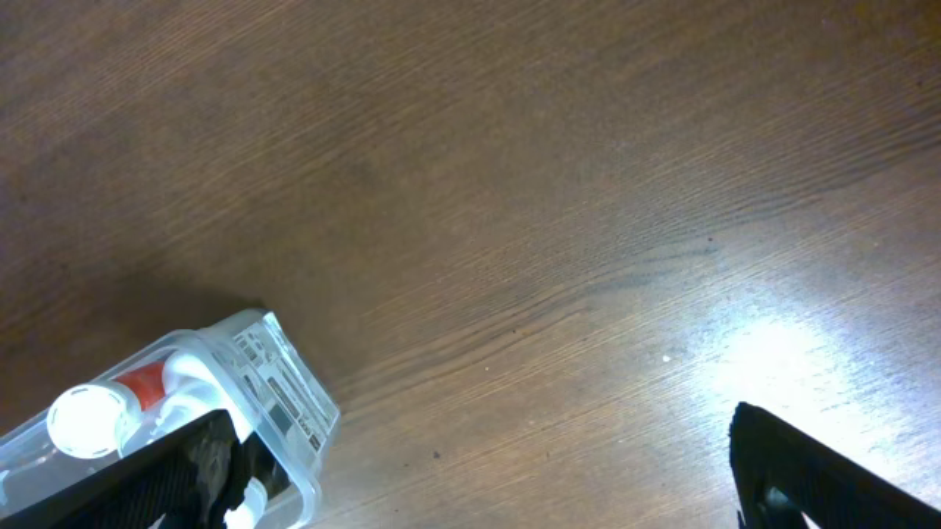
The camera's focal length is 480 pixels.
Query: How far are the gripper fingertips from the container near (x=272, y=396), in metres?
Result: 0.221 m
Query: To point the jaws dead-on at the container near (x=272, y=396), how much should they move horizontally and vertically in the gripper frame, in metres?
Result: 0.115 m to the left / 0.116 m down
